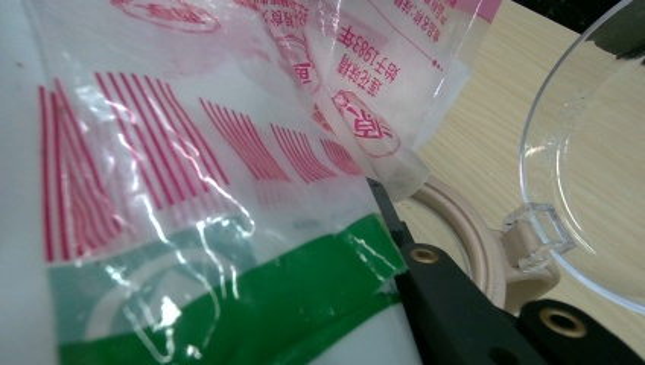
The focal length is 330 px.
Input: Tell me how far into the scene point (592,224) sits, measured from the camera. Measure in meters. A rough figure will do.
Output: 0.23 m
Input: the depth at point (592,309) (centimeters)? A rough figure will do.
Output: 20 cm
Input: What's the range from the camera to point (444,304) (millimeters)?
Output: 62 mm
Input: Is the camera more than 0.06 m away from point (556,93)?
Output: yes
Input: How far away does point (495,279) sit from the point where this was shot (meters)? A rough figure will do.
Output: 0.09 m
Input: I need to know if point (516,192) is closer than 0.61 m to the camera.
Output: yes
